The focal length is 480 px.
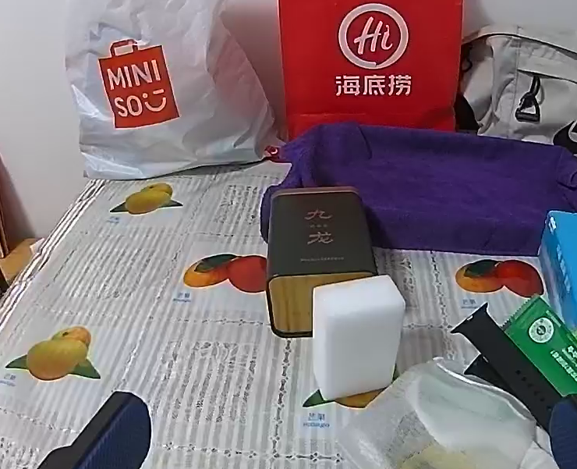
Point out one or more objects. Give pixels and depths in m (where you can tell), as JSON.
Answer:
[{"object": "dark tin", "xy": [317, 249], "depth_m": 0.352}, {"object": "red paper bag", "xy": [372, 38], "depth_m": 0.550}, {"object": "white sponge block", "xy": [358, 339], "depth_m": 0.283}, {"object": "black strap", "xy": [504, 366], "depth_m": 0.269}, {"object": "counter", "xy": [220, 405], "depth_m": 0.313}, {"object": "clear plastic bag", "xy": [430, 444]}]

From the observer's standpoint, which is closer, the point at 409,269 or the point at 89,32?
the point at 409,269

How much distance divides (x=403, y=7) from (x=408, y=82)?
0.100 m

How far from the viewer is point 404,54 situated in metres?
0.559

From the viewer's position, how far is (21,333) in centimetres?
37.8

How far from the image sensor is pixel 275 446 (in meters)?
0.283

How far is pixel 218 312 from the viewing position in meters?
0.395

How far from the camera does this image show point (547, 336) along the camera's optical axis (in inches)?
10.48

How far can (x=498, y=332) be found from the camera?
0.948 ft

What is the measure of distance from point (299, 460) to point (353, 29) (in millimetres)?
482

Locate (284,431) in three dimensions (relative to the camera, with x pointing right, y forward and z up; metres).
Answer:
(-0.005, 0.292, -0.126)

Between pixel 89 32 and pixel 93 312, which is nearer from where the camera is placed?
pixel 93 312

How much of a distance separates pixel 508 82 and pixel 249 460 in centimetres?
54.6

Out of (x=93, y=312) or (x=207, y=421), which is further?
(x=93, y=312)

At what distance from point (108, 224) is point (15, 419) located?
26.5cm

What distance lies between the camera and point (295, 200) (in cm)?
41.3

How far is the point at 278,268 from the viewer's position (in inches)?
13.34

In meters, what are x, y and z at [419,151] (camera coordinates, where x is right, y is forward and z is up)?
(0.166, 0.596, 0.109)
